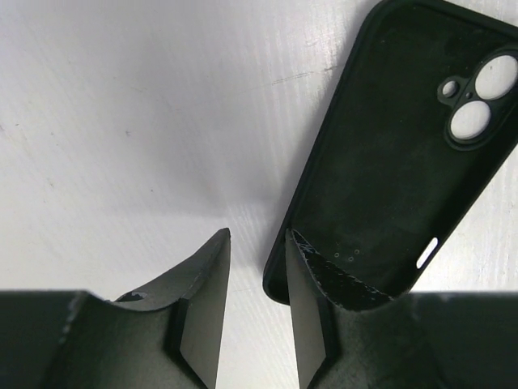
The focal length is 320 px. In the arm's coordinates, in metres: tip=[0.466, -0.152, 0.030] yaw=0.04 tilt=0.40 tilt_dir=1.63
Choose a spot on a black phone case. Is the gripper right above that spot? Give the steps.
Black phone case: at (389, 182)
Where the gripper would land: (258, 219)
Gap right in the image ≈ 0.062 m
Gap up in the image ≈ 0.023 m
Image right, in the arm's axes = (cos(yaw), sin(yaw)) = (cos(0.04), sin(0.04)) = (0.999, 0.040)
Image up, in the arm's axes = (-sin(yaw), cos(yaw)) = (-0.040, 0.999)
Move = gap right · image right + gap up · image up = 0.062 · (0.999, 0.040) + 0.023 · (-0.040, 0.999) = (0.061, 0.025) m
New position = tip + move = (0.466, -0.152) + (0.061, 0.025) = (0.527, -0.127) m
Length of the move = √(0.061² + 0.025²) = 0.066 m
Lined up (within 0.02 m)? 0.066 ≥ 0.02, so no
